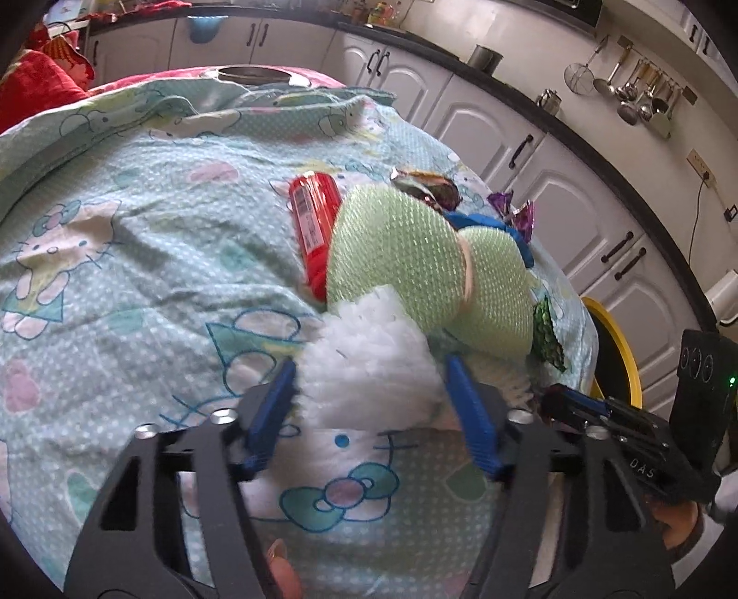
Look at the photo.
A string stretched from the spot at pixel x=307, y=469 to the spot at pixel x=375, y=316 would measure 70 mm.
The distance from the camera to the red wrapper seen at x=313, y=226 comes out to 161 mm.
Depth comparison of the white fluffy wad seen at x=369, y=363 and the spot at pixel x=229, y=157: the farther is the spot at pixel x=229, y=157.
